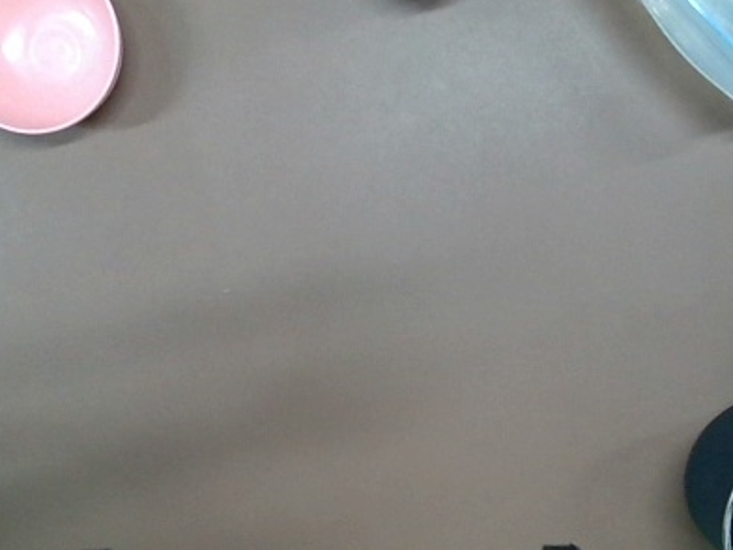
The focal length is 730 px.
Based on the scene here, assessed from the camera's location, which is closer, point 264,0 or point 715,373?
point 264,0

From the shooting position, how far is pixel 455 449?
2.060ft

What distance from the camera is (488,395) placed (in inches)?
24.42

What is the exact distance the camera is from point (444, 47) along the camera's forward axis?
1.897ft

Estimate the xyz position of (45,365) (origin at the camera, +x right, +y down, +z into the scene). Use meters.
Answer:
(-0.274, 0.078, 0.620)

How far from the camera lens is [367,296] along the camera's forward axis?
608 millimetres

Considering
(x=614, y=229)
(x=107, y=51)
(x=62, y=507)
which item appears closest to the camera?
(x=107, y=51)

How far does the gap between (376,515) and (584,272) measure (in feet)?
0.915

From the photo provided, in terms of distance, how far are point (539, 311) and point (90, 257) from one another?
37.8cm

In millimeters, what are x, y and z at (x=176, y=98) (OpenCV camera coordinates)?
(-152, -142, 586)

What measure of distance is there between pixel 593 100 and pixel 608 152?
1.73 inches

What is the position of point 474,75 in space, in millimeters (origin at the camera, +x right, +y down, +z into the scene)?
(86, -159, 581)

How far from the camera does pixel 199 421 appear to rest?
0.626 metres

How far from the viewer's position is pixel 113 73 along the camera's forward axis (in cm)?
54.4

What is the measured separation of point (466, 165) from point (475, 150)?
14mm

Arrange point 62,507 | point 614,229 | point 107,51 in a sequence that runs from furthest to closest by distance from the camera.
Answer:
1. point 62,507
2. point 614,229
3. point 107,51

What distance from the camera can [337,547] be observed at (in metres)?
0.642

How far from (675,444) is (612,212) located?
21.4 centimetres

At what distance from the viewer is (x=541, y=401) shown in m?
0.620

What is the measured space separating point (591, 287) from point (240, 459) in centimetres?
33.7

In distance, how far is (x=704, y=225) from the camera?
23.49 inches

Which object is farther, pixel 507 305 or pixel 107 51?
pixel 507 305

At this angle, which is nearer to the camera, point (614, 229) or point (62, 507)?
point (614, 229)
